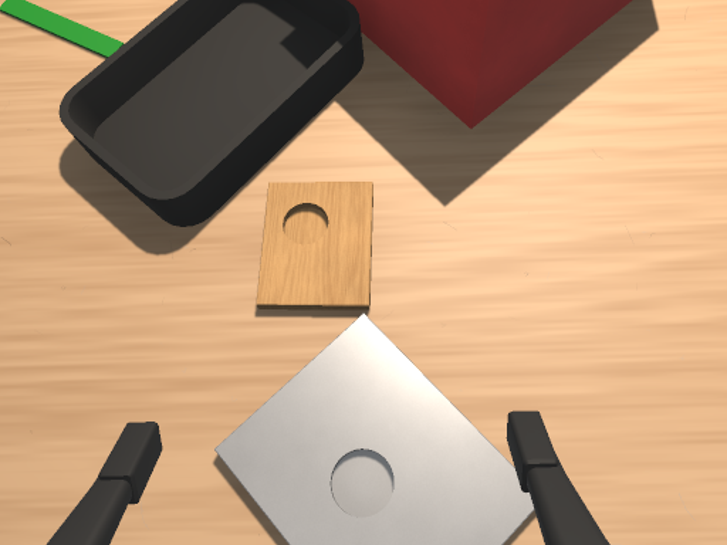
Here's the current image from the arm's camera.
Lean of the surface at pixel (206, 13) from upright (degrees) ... 0 deg
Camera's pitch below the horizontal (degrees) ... 69 deg
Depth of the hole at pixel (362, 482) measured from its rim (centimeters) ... 0.5 centimeters
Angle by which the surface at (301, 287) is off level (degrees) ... 0 deg
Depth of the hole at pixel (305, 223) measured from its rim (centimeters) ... 0.6 centimeters
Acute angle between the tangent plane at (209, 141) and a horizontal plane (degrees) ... 0 deg
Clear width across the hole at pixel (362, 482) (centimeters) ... 3.0 centimeters
